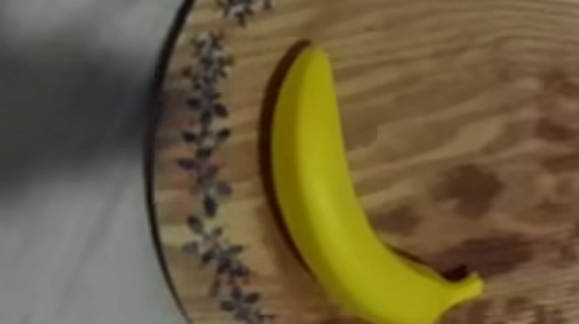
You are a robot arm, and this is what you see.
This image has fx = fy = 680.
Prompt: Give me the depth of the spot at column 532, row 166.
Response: roughly 35.3cm

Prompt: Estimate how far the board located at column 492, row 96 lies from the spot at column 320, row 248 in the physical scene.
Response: roughly 12.4cm

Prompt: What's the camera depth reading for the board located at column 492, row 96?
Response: roughly 34.2cm

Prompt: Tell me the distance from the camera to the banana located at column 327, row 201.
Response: roughly 30.1cm

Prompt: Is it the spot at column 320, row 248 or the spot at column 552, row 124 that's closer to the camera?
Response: the spot at column 320, row 248

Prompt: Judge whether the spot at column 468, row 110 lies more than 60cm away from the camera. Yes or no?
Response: no

